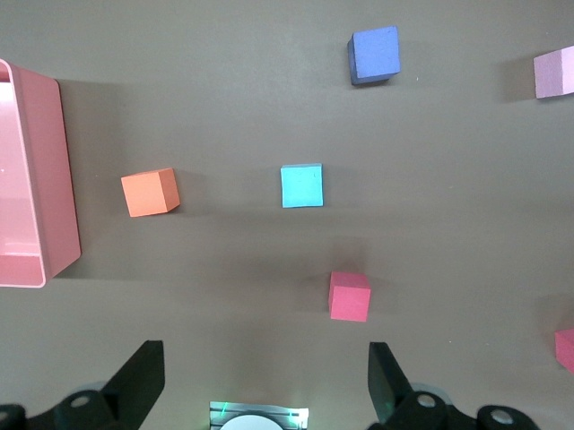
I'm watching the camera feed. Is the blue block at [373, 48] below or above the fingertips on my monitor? above
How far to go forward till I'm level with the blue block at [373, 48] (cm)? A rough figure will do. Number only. 32
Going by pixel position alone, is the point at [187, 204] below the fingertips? no
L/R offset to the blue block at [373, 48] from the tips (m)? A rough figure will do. right by 0.12
